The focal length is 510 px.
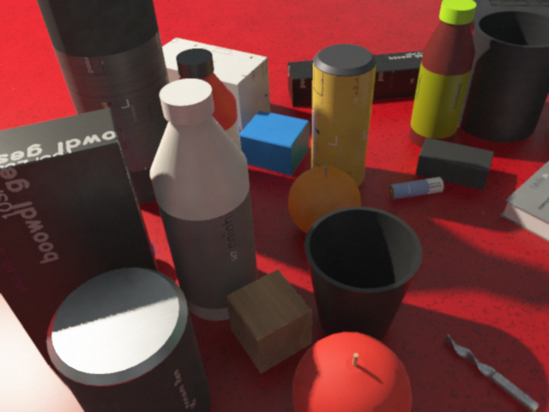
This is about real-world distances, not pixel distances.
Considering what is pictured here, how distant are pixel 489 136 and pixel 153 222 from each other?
367 millimetres

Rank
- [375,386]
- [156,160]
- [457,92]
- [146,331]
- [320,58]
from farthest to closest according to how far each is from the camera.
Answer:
[457,92]
[320,58]
[156,160]
[375,386]
[146,331]

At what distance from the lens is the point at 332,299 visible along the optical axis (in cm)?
33.0

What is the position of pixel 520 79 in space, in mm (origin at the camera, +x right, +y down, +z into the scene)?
(242, -125, 499)

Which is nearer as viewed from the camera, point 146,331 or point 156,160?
point 146,331

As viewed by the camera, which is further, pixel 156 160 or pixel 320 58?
pixel 320 58

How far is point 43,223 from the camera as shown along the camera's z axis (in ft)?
0.95

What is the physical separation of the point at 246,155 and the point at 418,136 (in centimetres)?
18.6

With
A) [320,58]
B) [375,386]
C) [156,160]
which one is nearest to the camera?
[375,386]

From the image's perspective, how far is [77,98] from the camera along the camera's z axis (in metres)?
0.43

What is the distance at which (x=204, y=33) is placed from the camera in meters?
0.79

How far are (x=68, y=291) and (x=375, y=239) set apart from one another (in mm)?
216

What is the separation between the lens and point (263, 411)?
1.118ft

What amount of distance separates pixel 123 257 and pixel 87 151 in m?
0.09

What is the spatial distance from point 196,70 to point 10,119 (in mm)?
341

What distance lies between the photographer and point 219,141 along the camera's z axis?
30.9cm

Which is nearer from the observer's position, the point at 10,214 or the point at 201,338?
the point at 10,214

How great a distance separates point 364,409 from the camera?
10.92 inches

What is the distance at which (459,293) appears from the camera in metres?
0.41

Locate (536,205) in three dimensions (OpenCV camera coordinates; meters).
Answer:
(0.232, 0.000, 0.449)

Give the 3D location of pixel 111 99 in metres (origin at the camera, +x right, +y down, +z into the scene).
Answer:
(-0.135, -0.089, 0.420)

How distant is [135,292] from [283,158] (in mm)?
263

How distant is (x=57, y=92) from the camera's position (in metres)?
0.67
